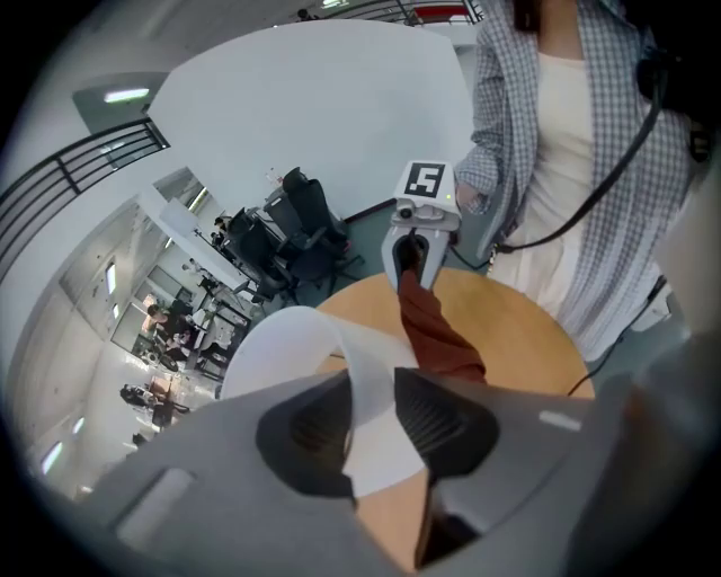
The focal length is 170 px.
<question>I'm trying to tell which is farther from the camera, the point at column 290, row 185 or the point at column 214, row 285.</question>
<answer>The point at column 214, row 285</answer>
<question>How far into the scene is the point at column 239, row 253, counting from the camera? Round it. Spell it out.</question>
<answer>Four feet</answer>
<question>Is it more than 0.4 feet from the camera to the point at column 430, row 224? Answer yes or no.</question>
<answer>Yes</answer>
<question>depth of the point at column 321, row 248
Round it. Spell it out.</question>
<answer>Five feet</answer>
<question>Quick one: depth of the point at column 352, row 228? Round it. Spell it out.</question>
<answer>Eight feet</answer>
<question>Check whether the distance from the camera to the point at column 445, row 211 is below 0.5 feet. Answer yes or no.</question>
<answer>No</answer>
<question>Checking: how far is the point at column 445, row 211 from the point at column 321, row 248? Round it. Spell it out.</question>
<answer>Five feet</answer>
